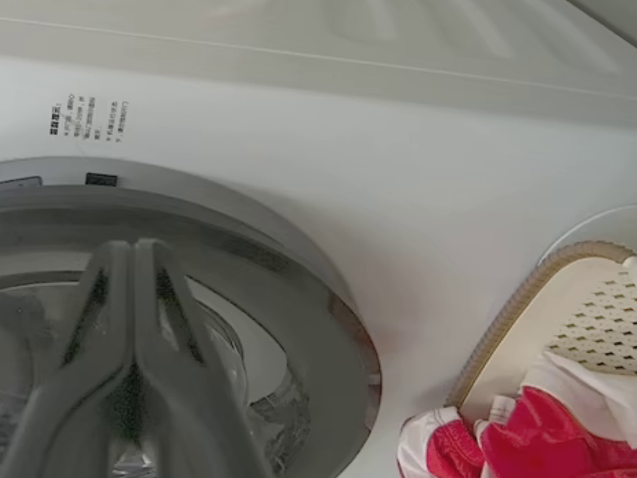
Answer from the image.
nearest pick (the spot at <418, 17>, the spot at <265, 280>): the spot at <265, 280>
depth gap the spot at <563, 419> vs the spot at <120, 206>: 18.1 cm
the spot at <120, 206> to the spot at <173, 155> straight line: 5.2 cm
measured depth of the spot at <173, 155>: 40.9 cm
camera-nearest of the spot at <114, 94> and the spot at <426, 356>: the spot at <114, 94>
